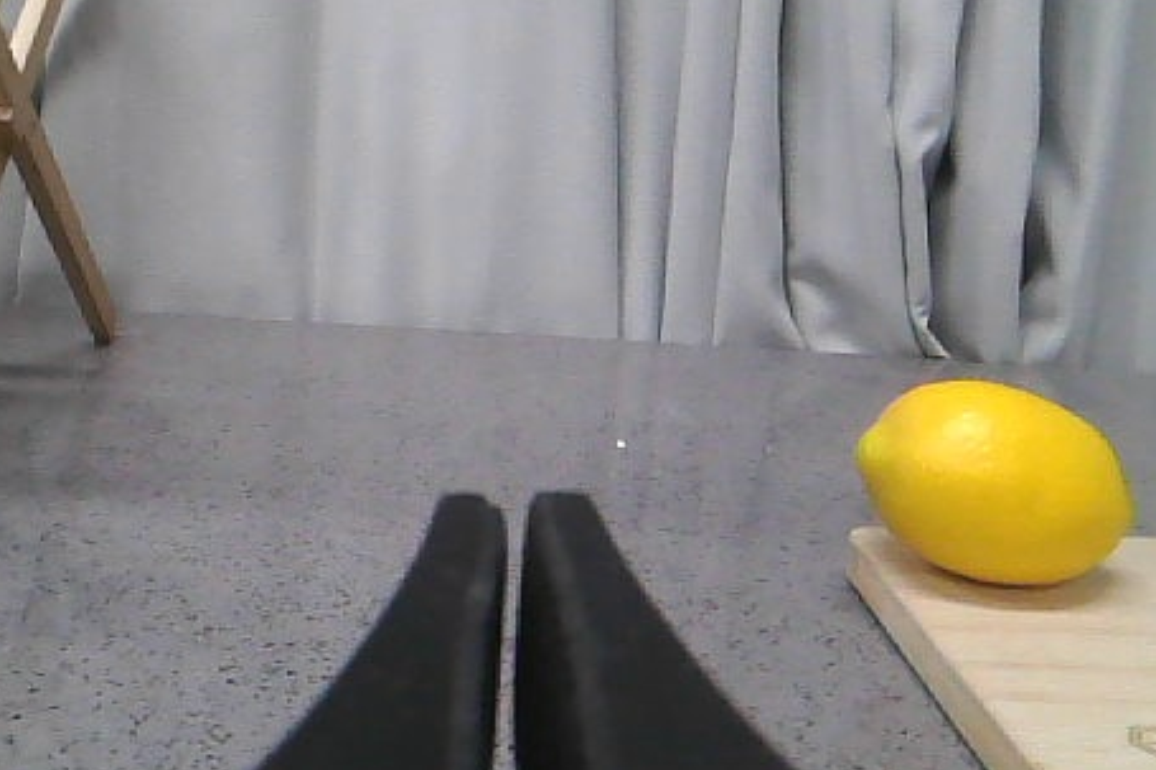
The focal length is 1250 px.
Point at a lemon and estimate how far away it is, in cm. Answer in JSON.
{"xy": [1004, 486], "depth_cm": 38.9}
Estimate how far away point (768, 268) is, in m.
0.787
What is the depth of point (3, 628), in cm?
38.7
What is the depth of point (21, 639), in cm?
38.3
